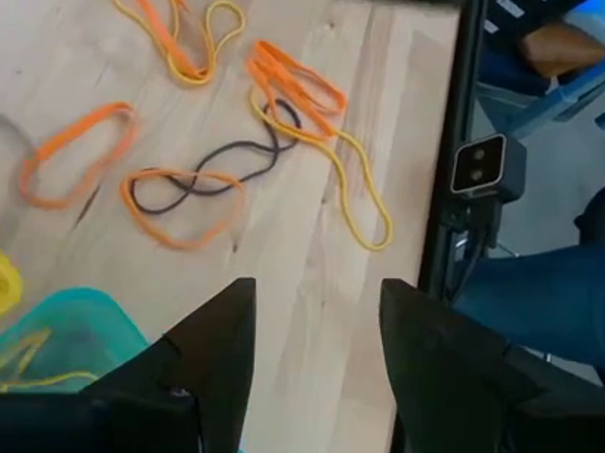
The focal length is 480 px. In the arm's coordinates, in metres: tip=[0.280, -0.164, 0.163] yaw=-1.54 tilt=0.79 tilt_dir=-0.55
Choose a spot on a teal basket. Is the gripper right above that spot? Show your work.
Teal basket: pixel (96, 339)
Where the gripper would land: (127, 335)
Gap right in the image ≈ -0.016 m
Gap up in the image ≈ -0.003 m
Image right, in the arm's axes = (cos(yaw), sin(yaw)) = (cos(-1.54), sin(-1.54)) = (0.031, -1.000)
Image up, in the arm's axes = (-sin(yaw), cos(yaw)) = (1.000, 0.031)
Move = gap right · image right + gap up · image up = -0.016 · (0.031, -1.000) + (-0.003) · (1.000, 0.031) = (-0.003, 0.016) m
Goal = tip + move = (0.280, -0.164) + (-0.003, 0.016) = (0.277, -0.148) m
Length of the move = √((-0.003)² + 0.016²) = 0.016 m
Lined up (within 0.02 m)? 0.016 < 0.02, so yes
